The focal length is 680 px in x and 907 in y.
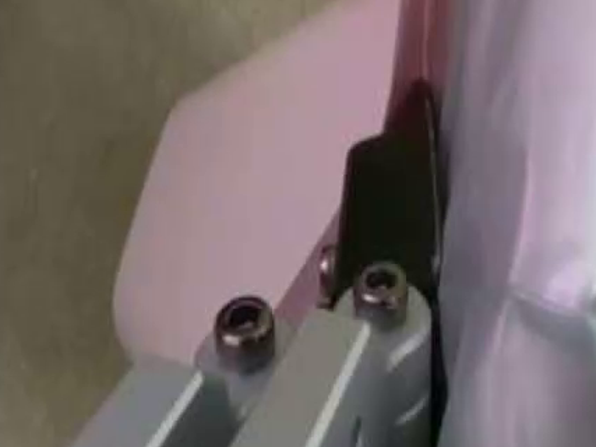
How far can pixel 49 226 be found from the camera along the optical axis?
0.423 meters

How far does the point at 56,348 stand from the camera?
1.376ft

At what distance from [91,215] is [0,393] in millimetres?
86

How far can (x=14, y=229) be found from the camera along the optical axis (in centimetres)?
41.3

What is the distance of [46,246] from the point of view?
42.1cm

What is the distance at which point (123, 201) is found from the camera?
0.448 meters

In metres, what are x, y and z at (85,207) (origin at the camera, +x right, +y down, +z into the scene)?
(-0.124, -0.009, 0.434)

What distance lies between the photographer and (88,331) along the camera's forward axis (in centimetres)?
42.9

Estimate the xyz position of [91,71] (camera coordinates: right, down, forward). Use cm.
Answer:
(-12.6, -7.2, 44.3)

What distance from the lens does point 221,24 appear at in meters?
0.492

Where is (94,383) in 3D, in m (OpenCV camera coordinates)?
(-0.115, 0.068, 0.429)

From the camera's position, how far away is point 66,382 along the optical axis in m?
0.421

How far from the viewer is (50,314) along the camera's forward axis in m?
0.420
